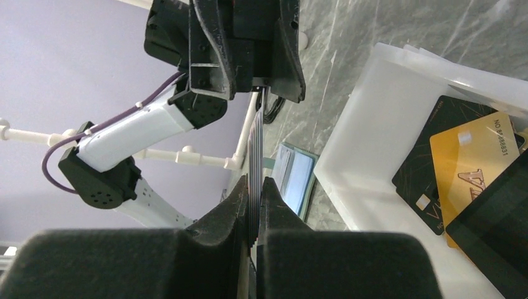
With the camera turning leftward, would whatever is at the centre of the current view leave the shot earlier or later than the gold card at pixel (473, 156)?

later

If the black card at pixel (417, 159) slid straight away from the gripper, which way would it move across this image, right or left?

right

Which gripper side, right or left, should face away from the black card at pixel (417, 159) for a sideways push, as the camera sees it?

left

